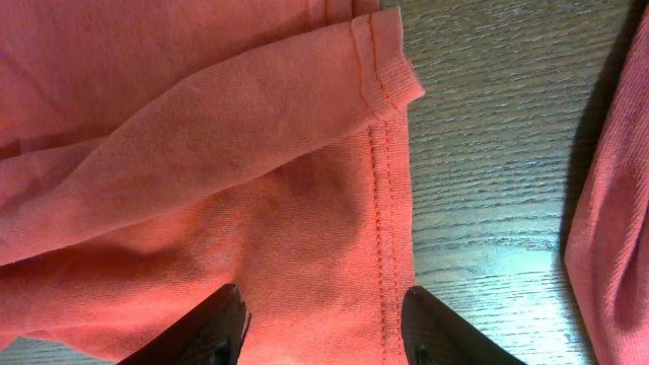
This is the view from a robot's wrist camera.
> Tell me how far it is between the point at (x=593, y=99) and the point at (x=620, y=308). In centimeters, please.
Somewhere around 7 centimeters.
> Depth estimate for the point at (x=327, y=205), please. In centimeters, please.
It's 12 centimeters away.
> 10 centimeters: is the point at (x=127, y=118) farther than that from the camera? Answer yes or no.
yes
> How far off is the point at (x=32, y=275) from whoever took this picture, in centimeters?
It's about 14 centimeters away.
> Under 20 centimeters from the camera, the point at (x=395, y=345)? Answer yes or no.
yes
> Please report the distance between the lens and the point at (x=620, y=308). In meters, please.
Maybe 0.11 meters.
